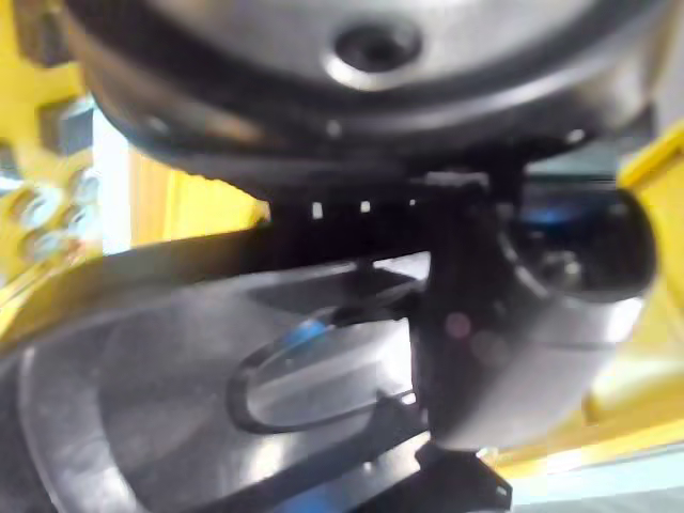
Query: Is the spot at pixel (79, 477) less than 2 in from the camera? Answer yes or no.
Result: No
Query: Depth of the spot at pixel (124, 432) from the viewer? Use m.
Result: 0.083 m
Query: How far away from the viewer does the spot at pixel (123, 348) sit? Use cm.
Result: 7.2 cm
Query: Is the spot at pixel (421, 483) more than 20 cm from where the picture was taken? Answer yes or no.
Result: No
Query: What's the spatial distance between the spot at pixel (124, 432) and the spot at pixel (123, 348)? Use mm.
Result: 28 mm
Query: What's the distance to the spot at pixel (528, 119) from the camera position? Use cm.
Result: 4.9 cm
